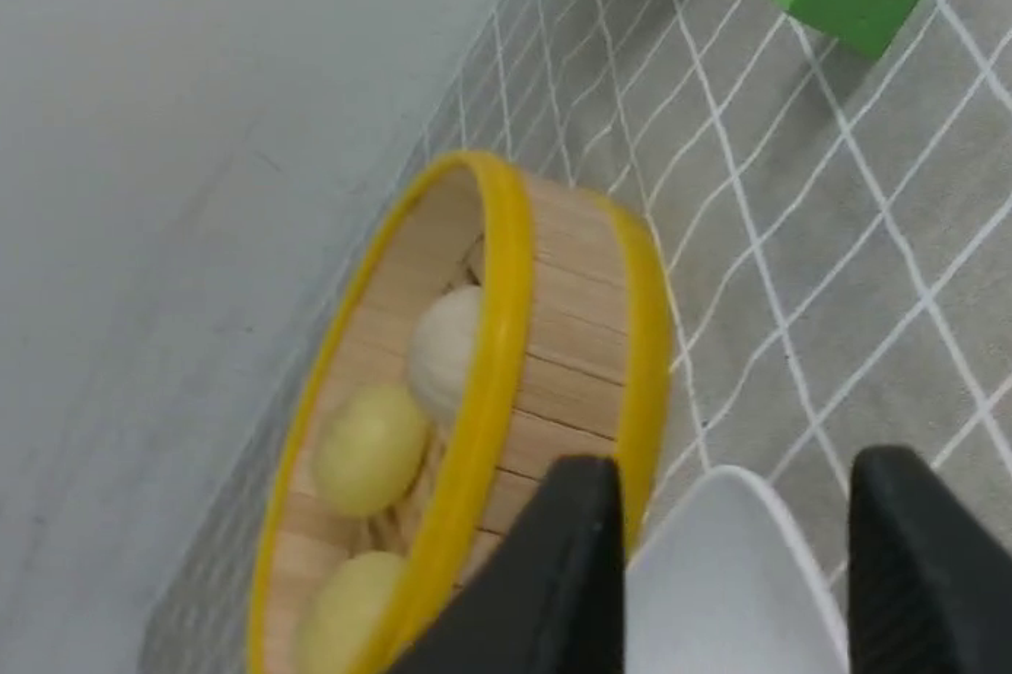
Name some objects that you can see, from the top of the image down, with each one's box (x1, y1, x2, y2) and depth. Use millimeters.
white ball: [407, 286, 484, 429], 480 mm
yellow round object: [312, 382, 430, 518], 534 mm

